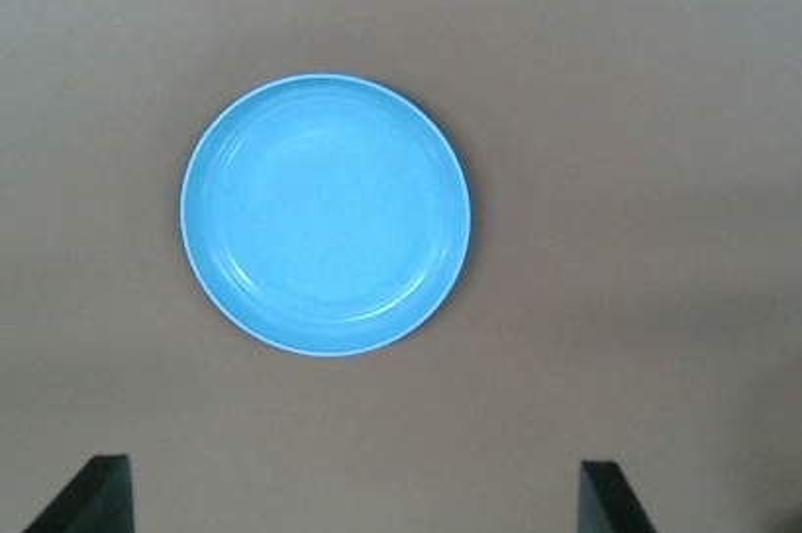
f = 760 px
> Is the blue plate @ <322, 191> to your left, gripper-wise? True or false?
True.
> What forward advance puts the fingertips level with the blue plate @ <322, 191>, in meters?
0.381 meters.
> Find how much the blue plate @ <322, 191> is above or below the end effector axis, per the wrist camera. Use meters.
0.024 meters up.
